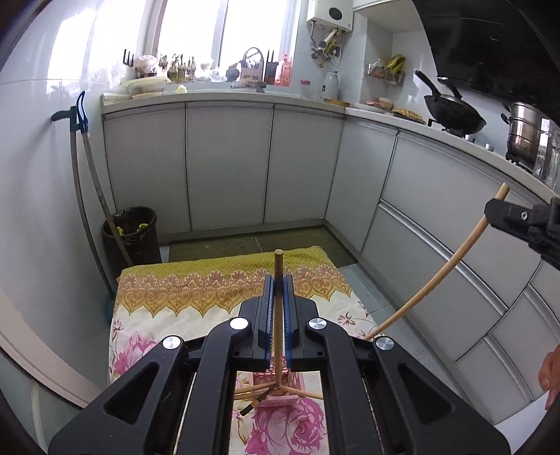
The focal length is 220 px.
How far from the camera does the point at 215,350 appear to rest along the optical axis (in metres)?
0.063

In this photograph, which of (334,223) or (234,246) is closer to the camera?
(234,246)

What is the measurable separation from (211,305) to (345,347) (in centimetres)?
44.8

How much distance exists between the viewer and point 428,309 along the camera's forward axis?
66.8 cm

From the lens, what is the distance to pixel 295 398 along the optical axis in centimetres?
22.9

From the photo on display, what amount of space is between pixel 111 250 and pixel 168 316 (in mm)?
535

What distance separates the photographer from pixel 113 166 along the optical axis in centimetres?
74.8

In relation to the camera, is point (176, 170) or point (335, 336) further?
point (176, 170)

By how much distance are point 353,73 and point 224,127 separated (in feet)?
3.520

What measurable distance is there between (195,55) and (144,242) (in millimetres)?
1319

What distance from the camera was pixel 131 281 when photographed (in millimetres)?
455

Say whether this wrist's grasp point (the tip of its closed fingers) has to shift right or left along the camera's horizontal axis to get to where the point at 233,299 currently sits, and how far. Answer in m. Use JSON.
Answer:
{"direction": "left", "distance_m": 0.110}

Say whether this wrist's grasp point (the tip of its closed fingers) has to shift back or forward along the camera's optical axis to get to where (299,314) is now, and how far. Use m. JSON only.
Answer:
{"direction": "back", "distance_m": 0.043}

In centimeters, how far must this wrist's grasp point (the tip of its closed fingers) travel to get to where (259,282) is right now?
42.5

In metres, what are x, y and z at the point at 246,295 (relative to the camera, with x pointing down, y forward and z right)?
(0.160, 0.499, -0.082)

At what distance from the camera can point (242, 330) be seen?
2.96 inches

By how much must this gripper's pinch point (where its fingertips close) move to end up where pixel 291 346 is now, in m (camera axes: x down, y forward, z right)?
(0.008, -0.060, 0.004)

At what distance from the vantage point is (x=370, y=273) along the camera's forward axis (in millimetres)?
1047

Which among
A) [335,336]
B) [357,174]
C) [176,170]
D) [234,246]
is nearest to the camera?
[335,336]

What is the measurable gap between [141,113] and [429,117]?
1.599 metres

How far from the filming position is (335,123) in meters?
1.038

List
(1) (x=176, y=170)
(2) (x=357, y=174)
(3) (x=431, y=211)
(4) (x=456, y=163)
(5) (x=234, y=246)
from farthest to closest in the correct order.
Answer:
(5) (x=234, y=246) > (2) (x=357, y=174) > (1) (x=176, y=170) > (3) (x=431, y=211) > (4) (x=456, y=163)

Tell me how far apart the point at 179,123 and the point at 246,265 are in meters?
0.687

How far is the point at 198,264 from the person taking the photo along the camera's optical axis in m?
0.552

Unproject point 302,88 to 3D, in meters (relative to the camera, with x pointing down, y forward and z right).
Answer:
(-1.030, 1.333, 0.166)

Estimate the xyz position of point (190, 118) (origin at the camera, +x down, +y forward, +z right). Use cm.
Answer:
(-47.7, 79.2, -38.7)

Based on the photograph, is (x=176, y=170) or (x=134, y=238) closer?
(x=134, y=238)
